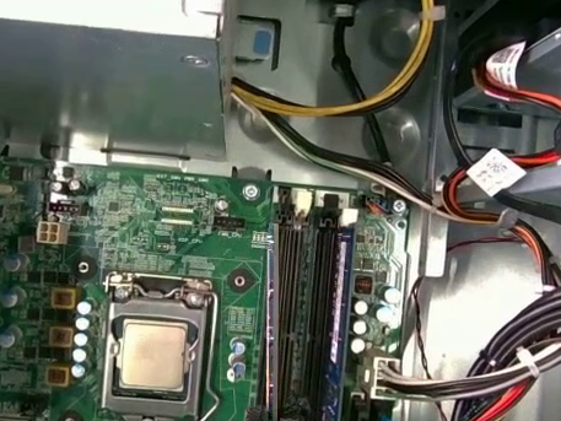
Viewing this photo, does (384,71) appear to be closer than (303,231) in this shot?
No

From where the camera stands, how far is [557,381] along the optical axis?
0.877 ft

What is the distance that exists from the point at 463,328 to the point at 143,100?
203 mm

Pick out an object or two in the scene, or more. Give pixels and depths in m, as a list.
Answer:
- processor socket (154, 355): 0.221 m
- green motherboard (1, 244): 0.223 m

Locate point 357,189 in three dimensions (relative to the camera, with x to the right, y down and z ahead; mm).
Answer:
(38, -10, 243)

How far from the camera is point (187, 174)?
0.235 metres

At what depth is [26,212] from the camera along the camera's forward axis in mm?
224

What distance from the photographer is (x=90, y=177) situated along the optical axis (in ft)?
0.753

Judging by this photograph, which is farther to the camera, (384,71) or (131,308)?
(384,71)

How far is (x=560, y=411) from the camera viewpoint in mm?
266

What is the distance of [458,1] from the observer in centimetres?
25.9

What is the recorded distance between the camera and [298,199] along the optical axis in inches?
8.74

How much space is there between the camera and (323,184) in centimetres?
24.9

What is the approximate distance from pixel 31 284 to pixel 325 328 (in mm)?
142

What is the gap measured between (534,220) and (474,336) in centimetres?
7.1

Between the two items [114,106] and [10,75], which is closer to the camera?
[10,75]

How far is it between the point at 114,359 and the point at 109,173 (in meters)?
0.088

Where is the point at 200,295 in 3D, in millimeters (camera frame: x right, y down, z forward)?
(-38, 41, 229)
